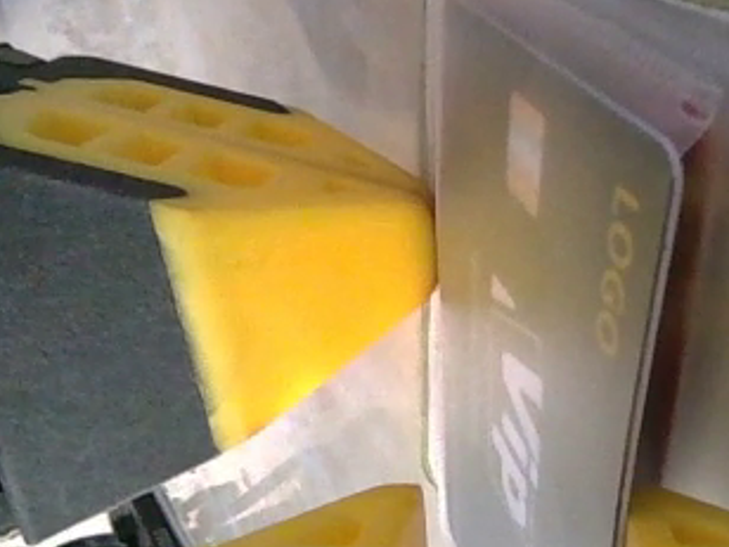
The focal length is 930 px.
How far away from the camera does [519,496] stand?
11.4cm

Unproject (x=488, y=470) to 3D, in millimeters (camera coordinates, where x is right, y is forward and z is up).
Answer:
(16, 122, -25)

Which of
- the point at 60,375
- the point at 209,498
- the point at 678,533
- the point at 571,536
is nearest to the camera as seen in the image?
the point at 678,533

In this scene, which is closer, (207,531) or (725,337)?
(725,337)

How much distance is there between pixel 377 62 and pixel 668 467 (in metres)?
0.086

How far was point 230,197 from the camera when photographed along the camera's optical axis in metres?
0.121

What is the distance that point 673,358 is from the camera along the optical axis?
9.5 cm

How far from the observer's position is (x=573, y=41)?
0.301 ft

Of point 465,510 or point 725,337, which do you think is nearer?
point 725,337

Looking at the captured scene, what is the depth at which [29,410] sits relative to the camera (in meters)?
0.131

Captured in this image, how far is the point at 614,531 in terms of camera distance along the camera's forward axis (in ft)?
0.301

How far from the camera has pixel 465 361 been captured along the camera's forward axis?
0.126 m

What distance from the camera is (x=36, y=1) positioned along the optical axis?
457mm

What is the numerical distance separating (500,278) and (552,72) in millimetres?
28

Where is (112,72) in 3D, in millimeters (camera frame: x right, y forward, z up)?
(-40, 156, 33)

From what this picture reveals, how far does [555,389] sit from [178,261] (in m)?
0.048

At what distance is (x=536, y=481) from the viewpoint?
0.109 m

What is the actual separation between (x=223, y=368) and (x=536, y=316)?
1.63 inches

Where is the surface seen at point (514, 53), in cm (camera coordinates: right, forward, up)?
(1.7, 10.0, 2.4)

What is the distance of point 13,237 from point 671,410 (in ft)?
0.264

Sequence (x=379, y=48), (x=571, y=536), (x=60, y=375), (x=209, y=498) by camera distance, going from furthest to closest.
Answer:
(x=209, y=498), (x=379, y=48), (x=60, y=375), (x=571, y=536)

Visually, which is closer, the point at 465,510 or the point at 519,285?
the point at 519,285

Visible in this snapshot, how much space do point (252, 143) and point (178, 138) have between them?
11 mm
